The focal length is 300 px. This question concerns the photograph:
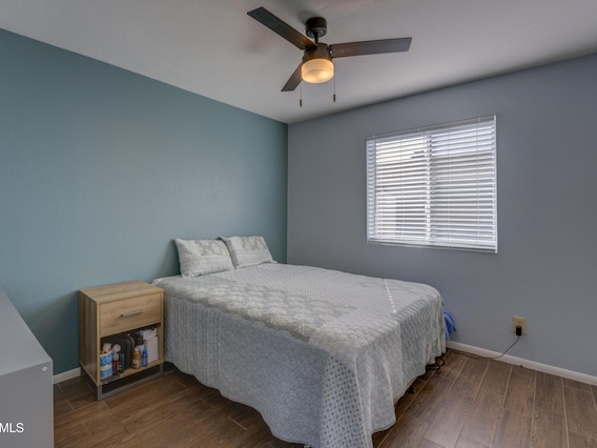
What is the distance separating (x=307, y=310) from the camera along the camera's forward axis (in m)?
1.84

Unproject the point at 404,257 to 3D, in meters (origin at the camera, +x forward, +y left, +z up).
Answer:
(3.18, -1.09, -0.34)

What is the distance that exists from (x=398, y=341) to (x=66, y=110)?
9.14 ft

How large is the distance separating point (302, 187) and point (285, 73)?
5.37 feet

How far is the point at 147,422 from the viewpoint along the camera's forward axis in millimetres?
1776

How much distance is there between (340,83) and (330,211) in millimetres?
1479

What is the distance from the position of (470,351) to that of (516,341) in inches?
15.0

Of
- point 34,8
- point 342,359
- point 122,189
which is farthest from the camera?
point 122,189

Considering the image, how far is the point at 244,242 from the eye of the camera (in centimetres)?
333

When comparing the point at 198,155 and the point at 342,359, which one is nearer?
the point at 342,359

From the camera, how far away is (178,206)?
2898 millimetres

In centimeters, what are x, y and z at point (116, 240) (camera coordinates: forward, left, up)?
(245, 153, -14)

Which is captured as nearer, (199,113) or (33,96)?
(33,96)

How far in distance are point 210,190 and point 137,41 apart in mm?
1469

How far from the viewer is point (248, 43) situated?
2109mm

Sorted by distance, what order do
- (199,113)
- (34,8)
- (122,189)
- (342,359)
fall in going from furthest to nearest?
(199,113) → (122,189) → (34,8) → (342,359)

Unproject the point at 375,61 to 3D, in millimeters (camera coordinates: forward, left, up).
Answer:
(2386, -600, 1273)

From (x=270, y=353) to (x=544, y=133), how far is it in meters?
2.69

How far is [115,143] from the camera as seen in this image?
2430 millimetres

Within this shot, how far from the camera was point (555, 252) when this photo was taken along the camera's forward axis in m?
2.46

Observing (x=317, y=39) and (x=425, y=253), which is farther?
(x=425, y=253)

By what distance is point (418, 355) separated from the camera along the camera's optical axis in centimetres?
203

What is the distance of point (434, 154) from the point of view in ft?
9.82
